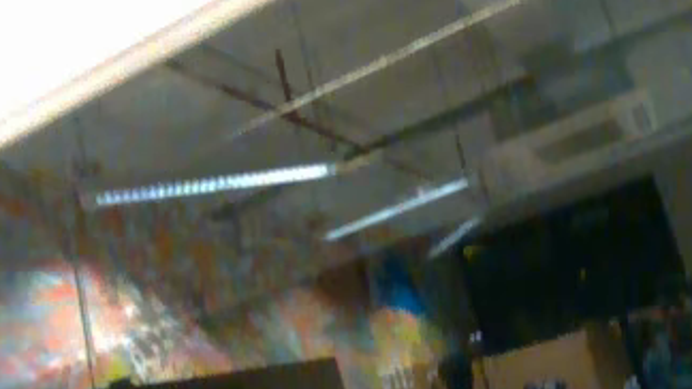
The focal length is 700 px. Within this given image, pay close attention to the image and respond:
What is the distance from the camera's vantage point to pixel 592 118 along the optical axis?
3.533 feet

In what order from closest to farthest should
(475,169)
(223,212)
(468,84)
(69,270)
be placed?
(475,169) → (468,84) → (223,212) → (69,270)

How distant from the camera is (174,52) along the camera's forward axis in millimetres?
1298

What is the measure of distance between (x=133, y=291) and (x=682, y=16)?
48.33 inches

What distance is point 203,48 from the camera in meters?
1.376

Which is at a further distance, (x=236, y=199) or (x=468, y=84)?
(x=236, y=199)

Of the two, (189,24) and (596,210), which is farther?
(189,24)

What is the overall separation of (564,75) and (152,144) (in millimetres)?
915

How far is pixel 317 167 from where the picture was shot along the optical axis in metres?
1.399

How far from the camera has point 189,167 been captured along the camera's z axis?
1612 mm

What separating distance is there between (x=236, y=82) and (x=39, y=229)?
0.614 m

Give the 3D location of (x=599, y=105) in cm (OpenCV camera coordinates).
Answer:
(41.1, -14.5, 107.9)

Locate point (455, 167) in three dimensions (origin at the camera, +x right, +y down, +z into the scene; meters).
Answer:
(0.197, -0.047, 1.216)

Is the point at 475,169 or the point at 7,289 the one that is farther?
the point at 7,289

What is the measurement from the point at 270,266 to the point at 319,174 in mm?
204

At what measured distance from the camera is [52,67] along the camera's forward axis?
1361 mm

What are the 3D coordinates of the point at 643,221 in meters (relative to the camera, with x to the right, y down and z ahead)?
(0.425, 0.038, 0.935)

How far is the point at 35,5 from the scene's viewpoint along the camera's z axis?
1.389 m

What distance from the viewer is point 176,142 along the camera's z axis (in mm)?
1592

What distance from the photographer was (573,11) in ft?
3.811

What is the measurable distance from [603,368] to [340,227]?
572 mm

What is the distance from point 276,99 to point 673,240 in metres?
0.867

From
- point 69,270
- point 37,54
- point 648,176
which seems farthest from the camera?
point 69,270
